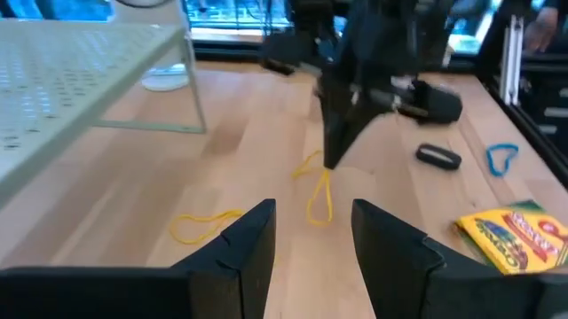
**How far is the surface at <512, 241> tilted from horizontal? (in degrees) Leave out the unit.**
1

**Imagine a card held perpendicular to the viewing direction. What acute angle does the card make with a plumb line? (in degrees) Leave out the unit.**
42

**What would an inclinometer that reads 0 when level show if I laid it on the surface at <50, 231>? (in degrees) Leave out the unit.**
0

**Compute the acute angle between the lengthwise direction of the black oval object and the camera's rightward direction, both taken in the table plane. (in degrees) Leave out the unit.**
39

